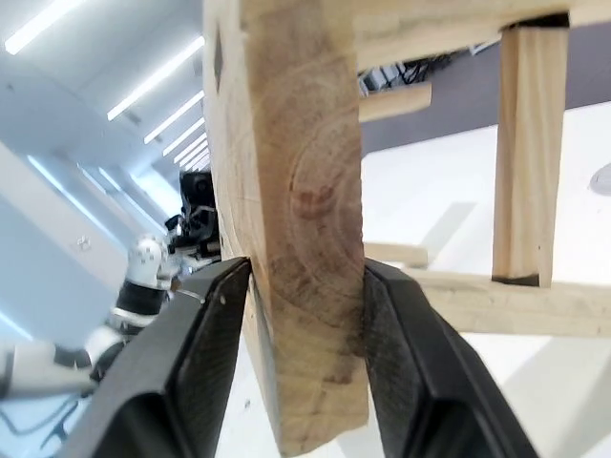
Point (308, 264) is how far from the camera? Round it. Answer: 8 cm
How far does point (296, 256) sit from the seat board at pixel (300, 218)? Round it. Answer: 1 cm
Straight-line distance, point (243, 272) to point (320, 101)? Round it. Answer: 5 cm
